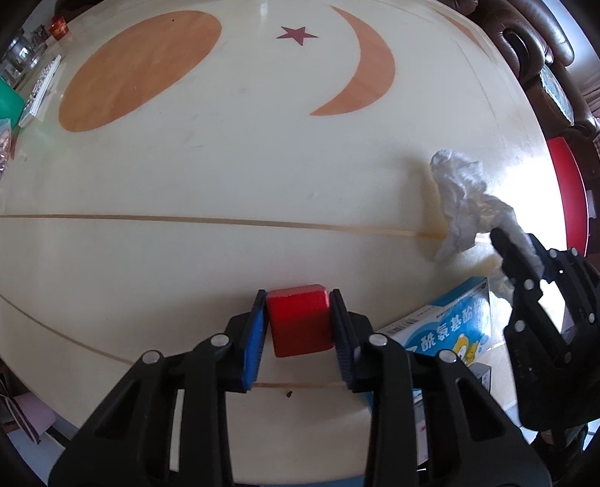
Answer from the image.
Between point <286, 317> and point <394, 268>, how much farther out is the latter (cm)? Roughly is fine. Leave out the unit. 4
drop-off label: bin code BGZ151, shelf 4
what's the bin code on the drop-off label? BGZ151
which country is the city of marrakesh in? morocco
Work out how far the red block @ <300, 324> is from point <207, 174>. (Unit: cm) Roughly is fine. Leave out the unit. 10
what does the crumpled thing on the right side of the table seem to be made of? it looks like thin white tissue paper.
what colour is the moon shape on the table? orange-brown
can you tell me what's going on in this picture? a black gripper is holding a small block over a pale table decorated with inlaid shapes, with a crumpled tissue and a printed box off to the right.
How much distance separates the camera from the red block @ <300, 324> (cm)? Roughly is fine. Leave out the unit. 10
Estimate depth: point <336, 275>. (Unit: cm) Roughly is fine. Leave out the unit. 14
